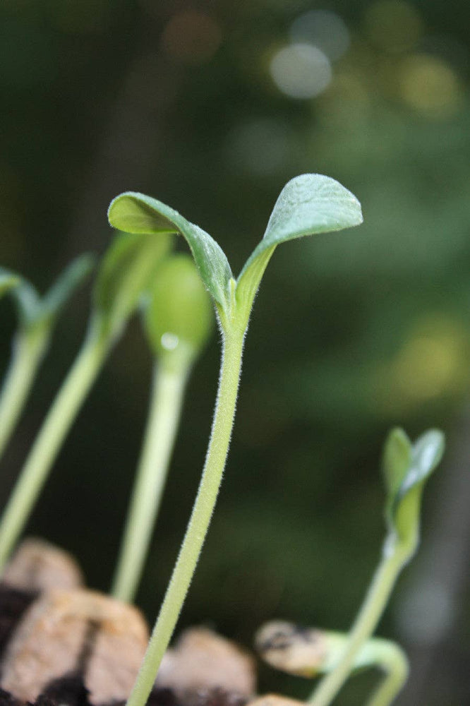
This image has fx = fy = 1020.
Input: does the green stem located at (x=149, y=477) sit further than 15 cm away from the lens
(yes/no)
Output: yes
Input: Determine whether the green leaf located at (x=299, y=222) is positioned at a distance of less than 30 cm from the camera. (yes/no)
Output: yes
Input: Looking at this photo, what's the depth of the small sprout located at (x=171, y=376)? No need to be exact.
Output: 20 cm
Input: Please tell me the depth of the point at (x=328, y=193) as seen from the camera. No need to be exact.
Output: 13 cm
